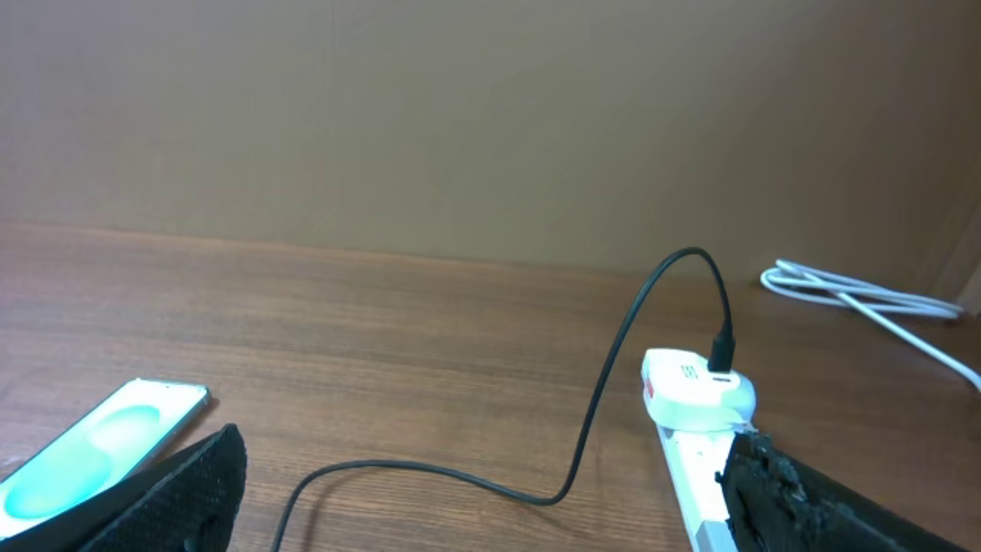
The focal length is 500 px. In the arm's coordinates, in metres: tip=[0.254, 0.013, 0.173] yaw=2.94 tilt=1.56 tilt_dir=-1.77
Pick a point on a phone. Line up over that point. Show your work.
Phone: at (120, 434)
Going straight down, the gripper lands: below the image
Error right in the image ≈ -0.234 m
Error up in the image ≈ 0.179 m
Image right, in the arm's axes = (cos(yaw), sin(yaw)) = (cos(2.94), sin(2.94)) = (-0.980, 0.200)
Image up, in the arm's axes = (-sin(yaw), cos(yaw)) = (-0.200, -0.980)
Move = error right × image right + error up × image up = -0.234 × (-0.980, 0.200) + 0.179 × (-0.200, -0.980) = (0.194, -0.222) m
New position = tip + move = (0.254, 0.013) + (0.194, -0.222) = (0.448, -0.209) m
Length of the move = √(0.194² + (-0.222)²) = 0.295 m
Lined up already (within 0.02 m)? 0.295 ≥ 0.02, so no
